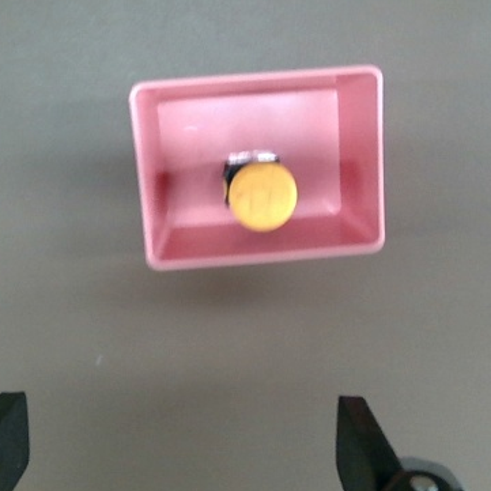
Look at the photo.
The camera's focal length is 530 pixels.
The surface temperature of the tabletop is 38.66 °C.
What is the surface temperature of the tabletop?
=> 38.66 °C
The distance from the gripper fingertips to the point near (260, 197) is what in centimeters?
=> 15.6 cm
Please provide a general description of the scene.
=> The image presents a downward view of a plain grey surface on which a pink rectangular bin rests. Inside the bin is an object with a round yellow top and a dark side bearing some white. Dark parts of what appears to be a gripper are visible at the lower edge of the image.
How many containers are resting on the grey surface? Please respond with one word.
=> One
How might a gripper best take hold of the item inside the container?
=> It should descend from above and close gently on opposite sides of the item, avoiding the container walls.
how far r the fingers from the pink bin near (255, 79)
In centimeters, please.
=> 20.0 cm
